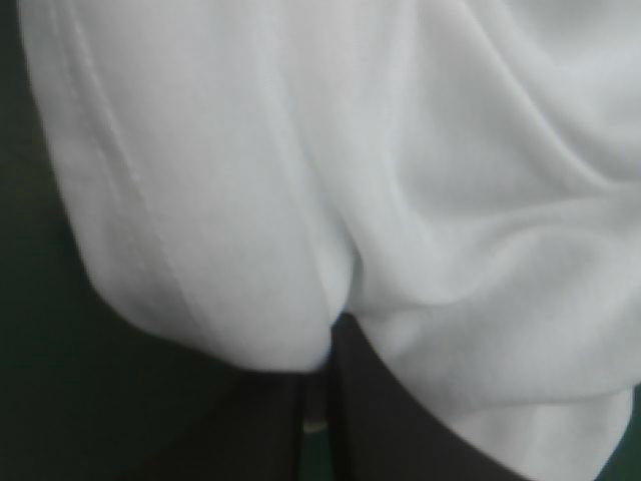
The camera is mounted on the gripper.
Of the spot at column 122, row 459 and the spot at column 14, row 277, the camera is farther from the spot at column 122, row 459.
The range from the camera to the spot at column 550, row 232 is 11.9 centimetres.
The segment joining the spot at column 488, row 400 and the spot at column 122, row 459 has a length of 8.8 centimetres.
